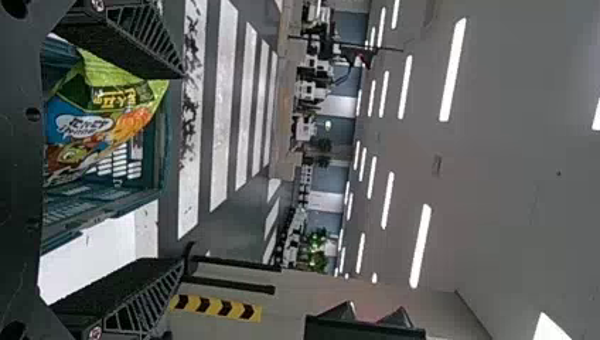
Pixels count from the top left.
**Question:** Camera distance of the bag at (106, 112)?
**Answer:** 356 millimetres.

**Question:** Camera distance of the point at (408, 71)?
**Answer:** 6106 millimetres.

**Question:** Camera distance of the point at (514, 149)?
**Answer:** 2483 millimetres.

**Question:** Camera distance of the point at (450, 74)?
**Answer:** 3920 millimetres.

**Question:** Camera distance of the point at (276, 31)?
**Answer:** 5853 millimetres.

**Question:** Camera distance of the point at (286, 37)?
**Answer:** 6168 millimetres.

